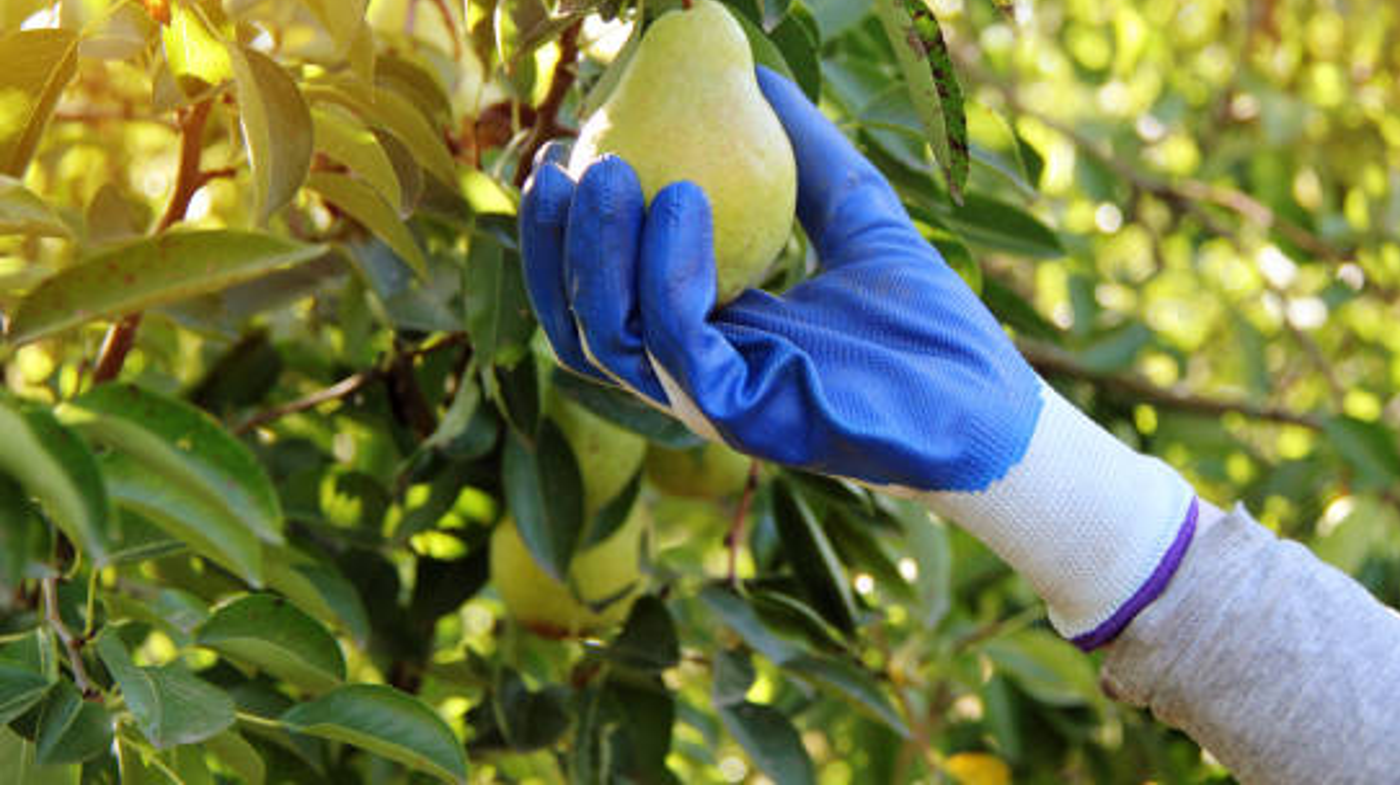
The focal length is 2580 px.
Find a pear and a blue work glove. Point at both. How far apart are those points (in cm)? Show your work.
Pear: pixel (703, 138), depth ≈ 72.1 cm
Blue work glove: pixel (853, 365), depth ≈ 74.9 cm
Difference across the image ≈ 7.7 cm
Depth difference = 74.9 - 72.1 = 2.8 cm
Distance = √(difference across the image² + depth difference²) = √(7.7² + 2.8²) = 8.2 cm
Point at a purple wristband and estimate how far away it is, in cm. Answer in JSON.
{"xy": [1142, 590], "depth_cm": 78.6}
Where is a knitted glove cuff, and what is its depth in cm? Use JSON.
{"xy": [1083, 522], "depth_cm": 77.8}
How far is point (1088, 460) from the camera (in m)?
0.782
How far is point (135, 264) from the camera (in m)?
0.647
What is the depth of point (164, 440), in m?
0.616
